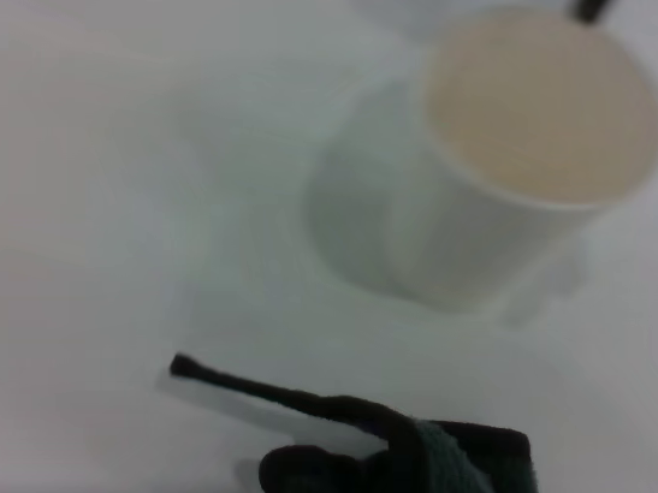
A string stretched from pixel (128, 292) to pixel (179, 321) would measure 0.02 meters.
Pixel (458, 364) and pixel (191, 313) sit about 0.09 meters from each other.
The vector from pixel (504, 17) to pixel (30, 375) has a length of 0.17 meters.
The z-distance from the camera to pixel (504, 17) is 0.21 meters.
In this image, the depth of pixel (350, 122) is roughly 0.29 meters.
